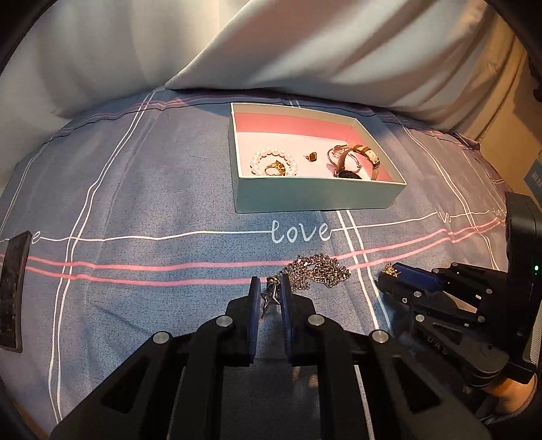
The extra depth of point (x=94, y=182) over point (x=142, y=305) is 6.4 centimetres.
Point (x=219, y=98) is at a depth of 34.0 centimetres.
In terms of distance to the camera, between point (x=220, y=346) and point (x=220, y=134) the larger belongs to point (x=220, y=134).
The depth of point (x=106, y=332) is 11.1 centimetres.
